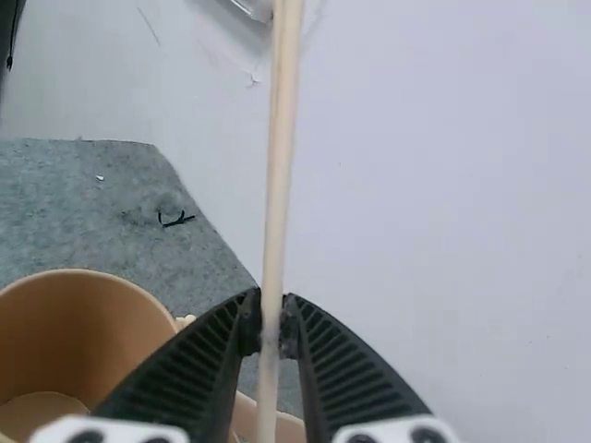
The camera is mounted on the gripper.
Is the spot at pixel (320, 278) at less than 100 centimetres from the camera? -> Yes.
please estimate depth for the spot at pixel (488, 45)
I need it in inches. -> Approx. 12.1 inches.
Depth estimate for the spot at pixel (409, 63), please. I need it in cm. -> Approx. 34.0 centimetres.
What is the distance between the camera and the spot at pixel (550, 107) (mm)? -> Approx. 290 millimetres.
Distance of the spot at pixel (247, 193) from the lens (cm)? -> Approx. 45.8 centimetres.
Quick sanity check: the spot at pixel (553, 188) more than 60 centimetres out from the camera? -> No.
